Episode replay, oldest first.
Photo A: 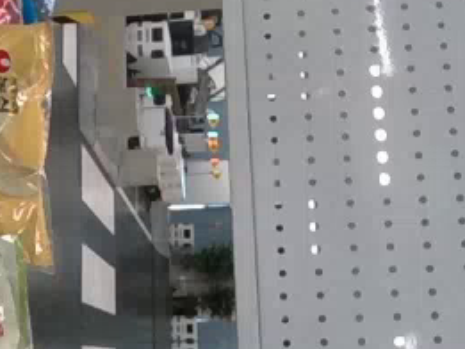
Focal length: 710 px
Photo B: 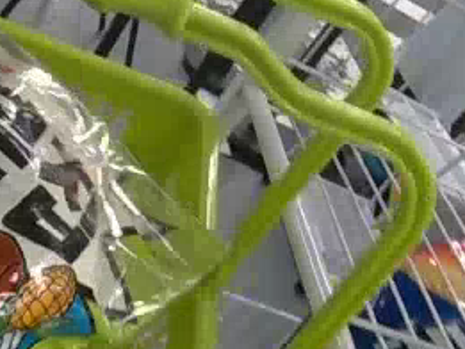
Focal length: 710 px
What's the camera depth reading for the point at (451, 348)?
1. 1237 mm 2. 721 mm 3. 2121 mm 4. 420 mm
4
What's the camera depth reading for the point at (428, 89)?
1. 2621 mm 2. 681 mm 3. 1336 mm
1
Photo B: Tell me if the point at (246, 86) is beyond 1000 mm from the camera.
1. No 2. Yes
1
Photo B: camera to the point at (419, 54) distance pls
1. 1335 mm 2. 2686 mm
2
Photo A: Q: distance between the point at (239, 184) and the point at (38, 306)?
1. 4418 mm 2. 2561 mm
1
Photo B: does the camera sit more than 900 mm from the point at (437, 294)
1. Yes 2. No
2
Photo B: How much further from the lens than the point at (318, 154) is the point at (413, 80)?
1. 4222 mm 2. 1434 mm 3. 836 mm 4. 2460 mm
4
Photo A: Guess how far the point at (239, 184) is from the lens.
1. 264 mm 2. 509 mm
2
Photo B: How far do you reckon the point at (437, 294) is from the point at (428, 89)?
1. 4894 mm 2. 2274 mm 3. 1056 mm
2
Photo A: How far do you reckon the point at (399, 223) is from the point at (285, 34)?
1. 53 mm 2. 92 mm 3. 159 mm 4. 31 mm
3
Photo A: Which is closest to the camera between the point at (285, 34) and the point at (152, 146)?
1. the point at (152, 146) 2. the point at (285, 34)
2
